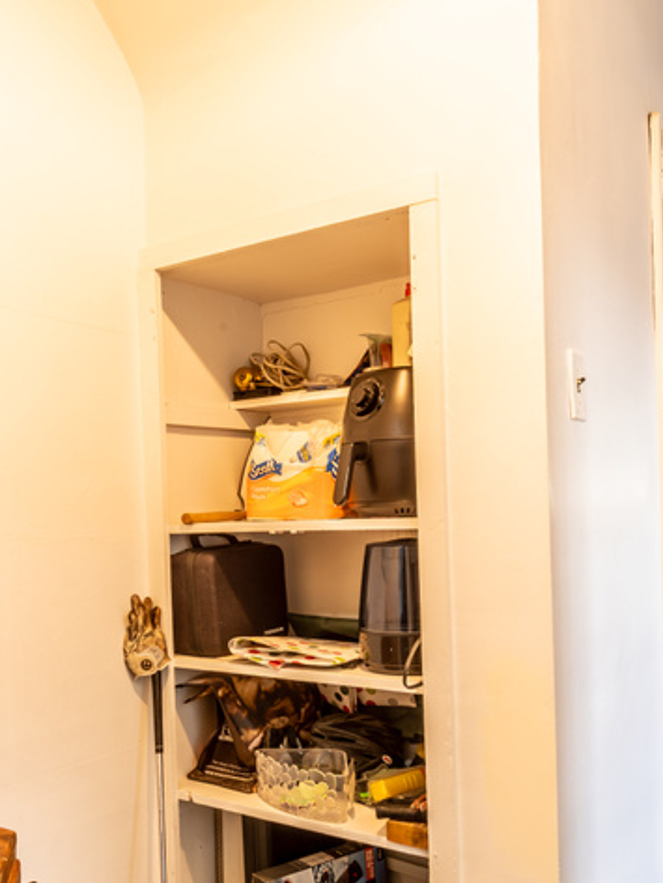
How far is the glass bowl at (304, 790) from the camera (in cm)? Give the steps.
Edges: (256, 785), (354, 785)
Physical span ~ 20.2 cm
Apparent span = 354 - 256 = 98 px
Focal length ~ 870 px
Distance = focal length * physical span / apparent span = 870 * 20.2 / 98 = 179.3 cm
